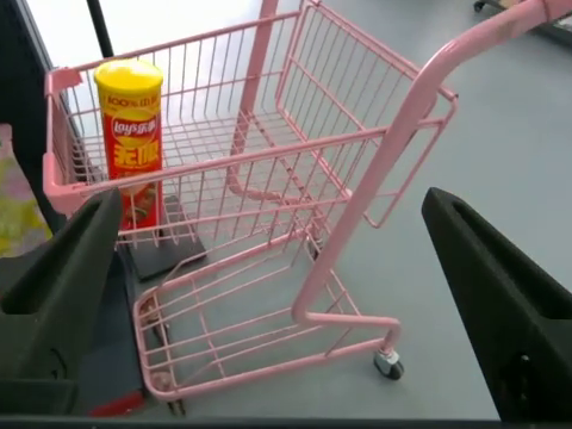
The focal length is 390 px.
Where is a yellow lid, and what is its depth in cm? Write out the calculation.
Position in the image: (129, 76)
Endpoints: (94, 76), (162, 76)
Size in the image = 162 − 94 = 68 px
Real size ≈ 6.9 cm
Depth = focal length × real size / size in the image = 390 × 6.9 / 68 = 39.6 cm
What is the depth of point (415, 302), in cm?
117.3
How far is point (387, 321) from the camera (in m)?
0.859
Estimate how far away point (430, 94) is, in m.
0.406
